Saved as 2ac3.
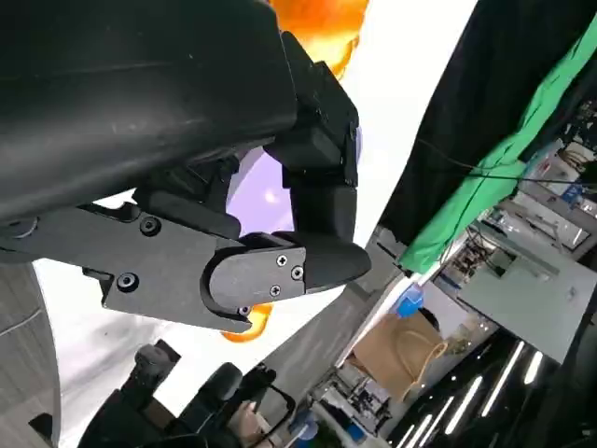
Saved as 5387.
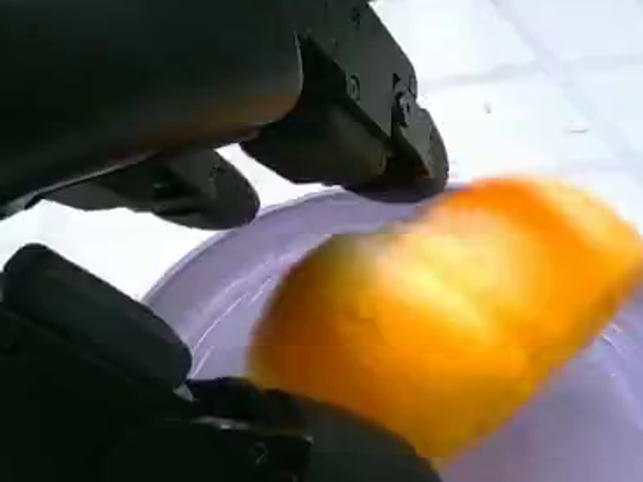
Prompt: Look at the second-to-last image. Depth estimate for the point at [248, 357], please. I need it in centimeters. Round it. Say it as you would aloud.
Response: Sixty-seven centimetres

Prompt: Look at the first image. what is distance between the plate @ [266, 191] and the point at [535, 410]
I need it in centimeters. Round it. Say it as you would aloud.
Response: Four hundred eighty-three centimetres

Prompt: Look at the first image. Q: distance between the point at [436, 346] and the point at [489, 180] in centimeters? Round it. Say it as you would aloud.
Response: Seventy-two centimetres

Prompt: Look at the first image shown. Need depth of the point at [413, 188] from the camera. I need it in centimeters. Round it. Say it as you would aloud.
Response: Eighty-eight centimetres

